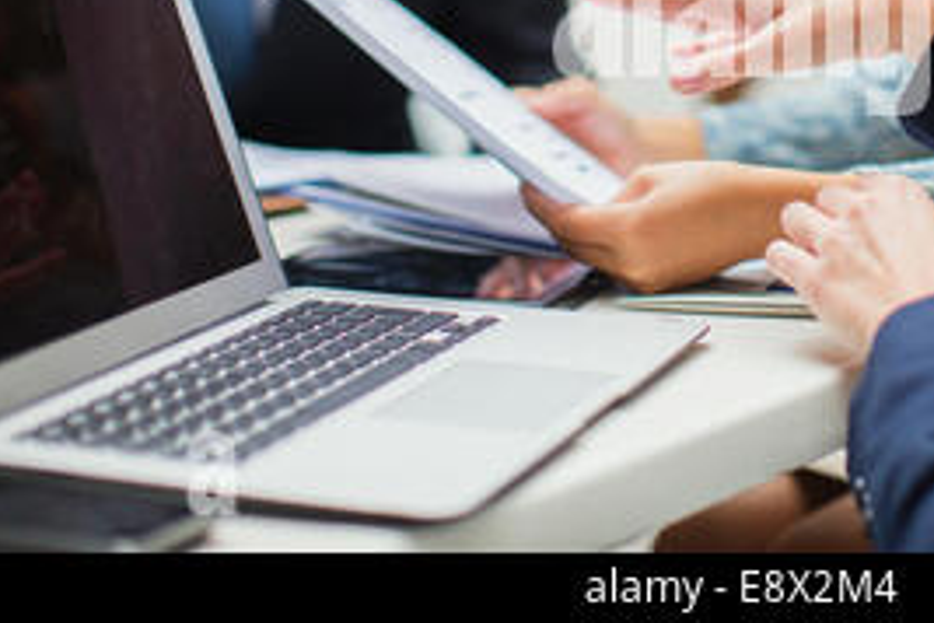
Operator: Estimate depth: the white paper document at [418, 57].
1: 795 mm
2: 1286 mm
Robot: 2
Operator: What's the z-distance of the laptop keyboard at [264, 383] from the camera?
1: 1099 mm
2: 508 mm
3: 109 mm
4: 235 mm
Robot: 1
Operator: What's the spatial distance between the white paper document at [418, 57] and the laptop keyboard at [264, 383]?
1: 245 mm
2: 128 mm
Robot: 1
